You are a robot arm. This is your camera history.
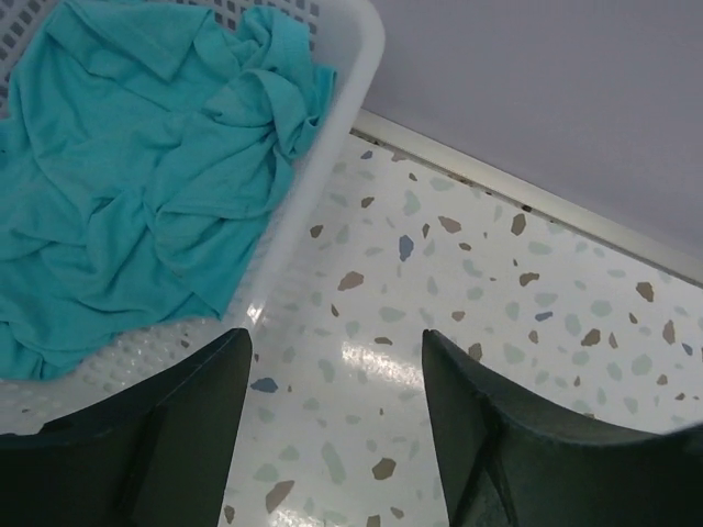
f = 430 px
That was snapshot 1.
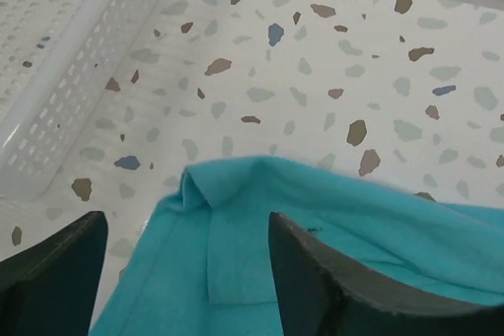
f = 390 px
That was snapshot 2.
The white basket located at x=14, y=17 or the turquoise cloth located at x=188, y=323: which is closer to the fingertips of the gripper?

The turquoise cloth.

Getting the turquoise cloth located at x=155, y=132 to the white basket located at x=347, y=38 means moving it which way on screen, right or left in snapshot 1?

Right.

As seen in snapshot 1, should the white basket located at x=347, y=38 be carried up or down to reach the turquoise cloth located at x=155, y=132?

Down.

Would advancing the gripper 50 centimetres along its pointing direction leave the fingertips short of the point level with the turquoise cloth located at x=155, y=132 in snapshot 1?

No.

